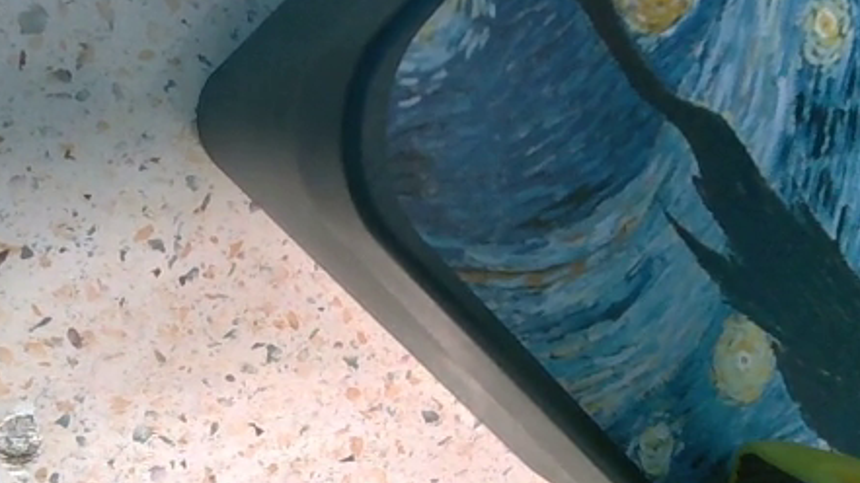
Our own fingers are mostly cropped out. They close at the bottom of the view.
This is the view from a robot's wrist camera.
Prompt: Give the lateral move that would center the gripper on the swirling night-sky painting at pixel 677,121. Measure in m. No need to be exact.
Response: 0.04 m right

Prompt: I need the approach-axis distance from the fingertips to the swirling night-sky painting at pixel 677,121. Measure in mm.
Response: 13 mm

